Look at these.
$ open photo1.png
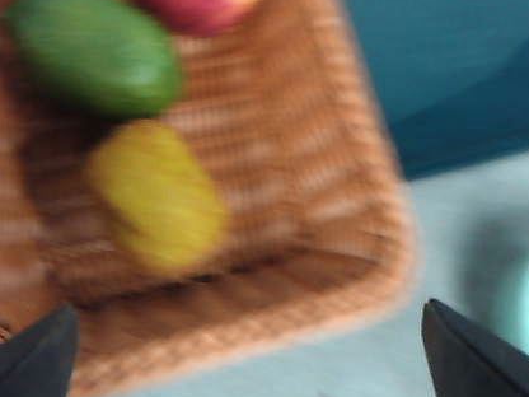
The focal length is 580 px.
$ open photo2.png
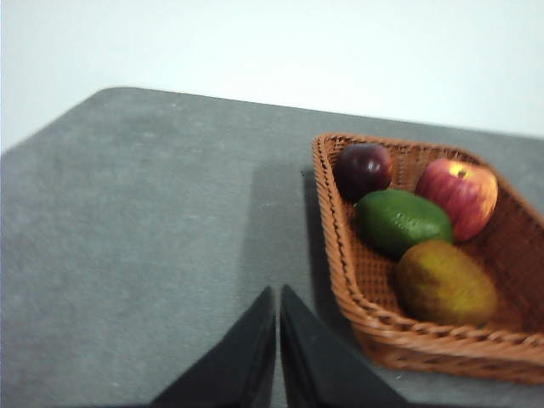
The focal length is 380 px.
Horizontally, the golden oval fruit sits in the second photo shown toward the right.
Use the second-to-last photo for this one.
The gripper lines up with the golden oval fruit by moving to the left.
